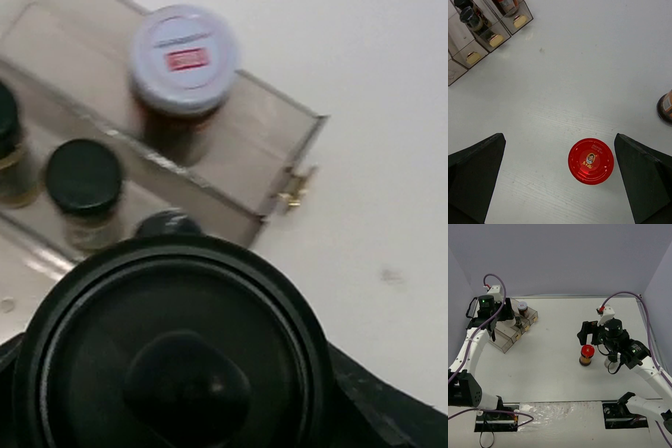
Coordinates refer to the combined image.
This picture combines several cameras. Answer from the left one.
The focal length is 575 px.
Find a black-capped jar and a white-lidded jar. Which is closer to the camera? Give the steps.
Black-capped jar: pixel (171, 390), depth ≈ 8.5 cm
White-lidded jar: pixel (183, 60), depth ≈ 31.2 cm
Compare the depths: 8.5 < 31.2
Answer: black-capped jar
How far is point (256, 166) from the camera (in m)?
0.410
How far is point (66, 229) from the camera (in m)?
0.342
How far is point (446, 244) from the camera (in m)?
0.417
